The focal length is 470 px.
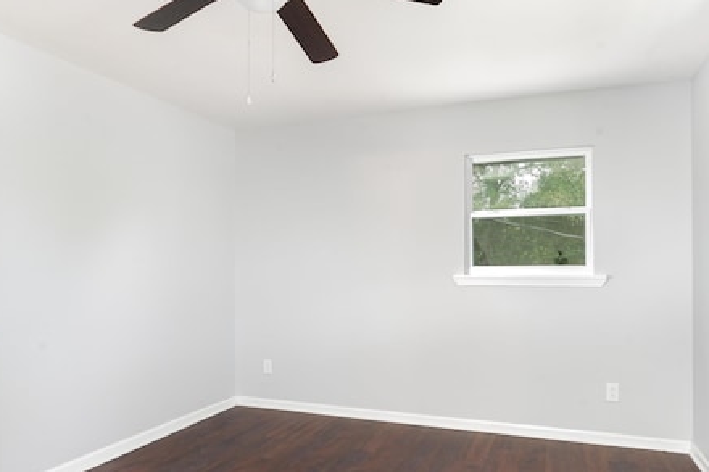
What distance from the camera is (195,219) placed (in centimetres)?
402

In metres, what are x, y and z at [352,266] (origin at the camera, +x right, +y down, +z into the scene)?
(-0.01, 0.27, 3.94)

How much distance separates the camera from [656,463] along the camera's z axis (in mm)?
2742

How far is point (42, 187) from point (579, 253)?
347 centimetres

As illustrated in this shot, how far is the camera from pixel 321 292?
4.06 m

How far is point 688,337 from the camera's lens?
2.92m

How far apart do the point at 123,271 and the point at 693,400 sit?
3.96 meters

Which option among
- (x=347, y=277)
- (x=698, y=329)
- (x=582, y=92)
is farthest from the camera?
(x=347, y=277)

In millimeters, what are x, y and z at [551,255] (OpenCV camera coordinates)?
(1469, 148, 3382)

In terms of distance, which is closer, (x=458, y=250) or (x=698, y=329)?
(x=698, y=329)

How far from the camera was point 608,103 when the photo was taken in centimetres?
323

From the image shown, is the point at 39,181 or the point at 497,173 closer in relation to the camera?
the point at 39,181

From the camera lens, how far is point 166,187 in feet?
12.3

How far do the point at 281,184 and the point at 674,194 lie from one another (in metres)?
3.05

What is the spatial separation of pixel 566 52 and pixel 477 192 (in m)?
1.22

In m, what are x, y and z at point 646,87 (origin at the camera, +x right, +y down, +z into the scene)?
(1.99, -1.00, 3.15)

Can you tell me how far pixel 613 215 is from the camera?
3.16 meters

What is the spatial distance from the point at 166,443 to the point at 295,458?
1020 millimetres

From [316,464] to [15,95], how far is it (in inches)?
108

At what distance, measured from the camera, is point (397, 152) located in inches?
152

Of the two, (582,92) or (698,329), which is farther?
(582,92)

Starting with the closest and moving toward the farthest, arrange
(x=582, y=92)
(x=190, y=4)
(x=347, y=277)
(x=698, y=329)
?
(x=190, y=4), (x=698, y=329), (x=582, y=92), (x=347, y=277)

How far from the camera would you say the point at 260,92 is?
3503 mm
